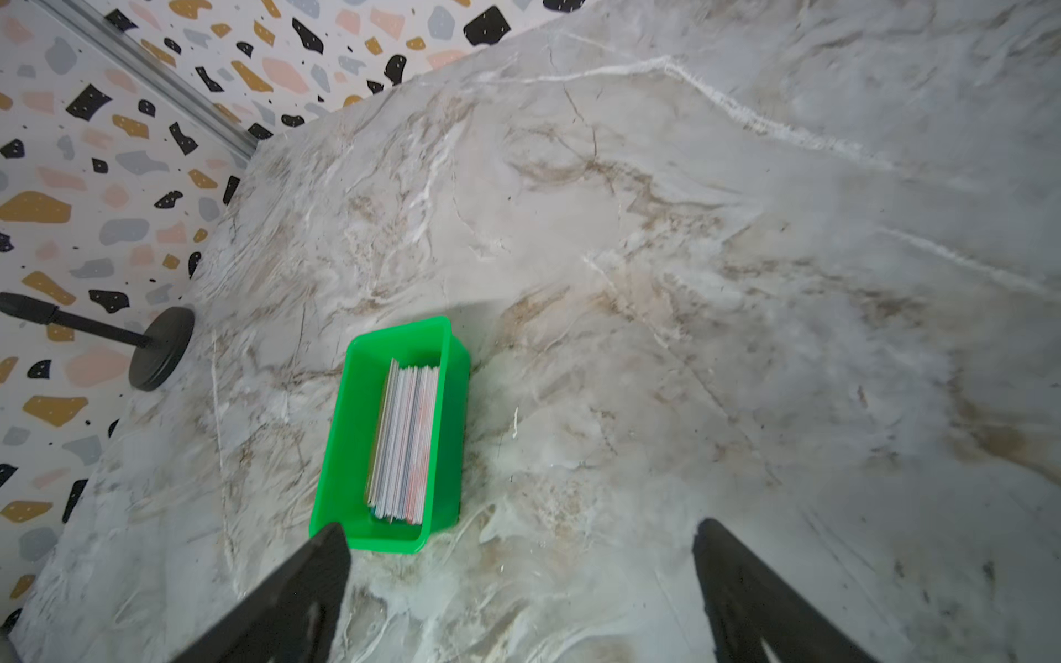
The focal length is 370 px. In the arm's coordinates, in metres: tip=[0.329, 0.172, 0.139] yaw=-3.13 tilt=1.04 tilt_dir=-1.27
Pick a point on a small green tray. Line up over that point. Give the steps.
Small green tray: pixel (421, 343)
Spot straight below the gripper: (629, 547)
Error right in the picture ≈ -0.127 m
Error up in the picture ≈ 0.120 m
Picture right, in the arm's axes = (cos(yaw), sin(yaw)) = (cos(-3.13), sin(-3.13)) = (-1.000, -0.012)
Picture up, in the arm's axes = (-sin(yaw), cos(yaw)) = (0.012, -1.000)
Move = error right × picture right + error up × picture up = -0.127 × (-1.000, -0.012) + 0.120 × (0.012, -1.000) = (0.128, -0.118) m
New position = tip + move = (0.329, 0.172) + (0.128, -0.118) = (0.457, 0.054) m
Distance to move = √(0.128² + (-0.118)²) = 0.174 m
Lined up already (within 0.02 m)? 0.174 ≥ 0.02, so no
